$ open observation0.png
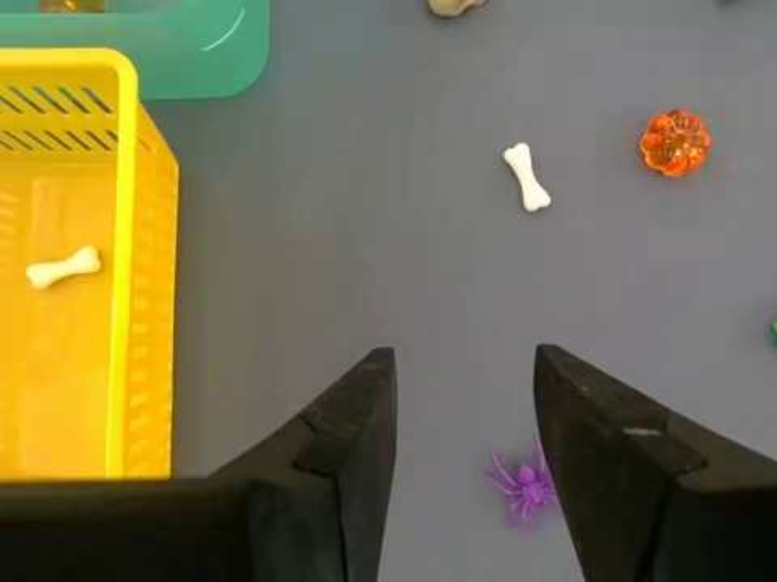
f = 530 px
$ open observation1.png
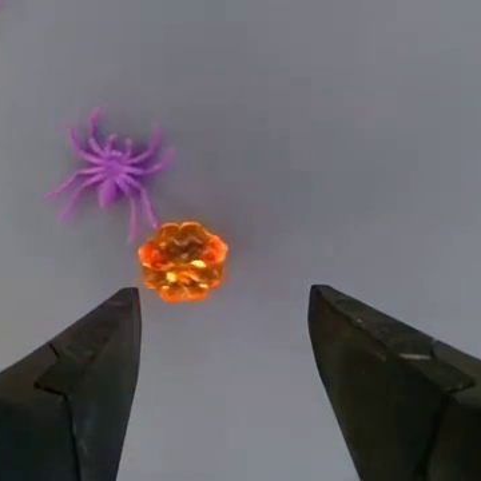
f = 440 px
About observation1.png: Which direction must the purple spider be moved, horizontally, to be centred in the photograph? Right.
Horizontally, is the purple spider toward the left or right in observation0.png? Right.
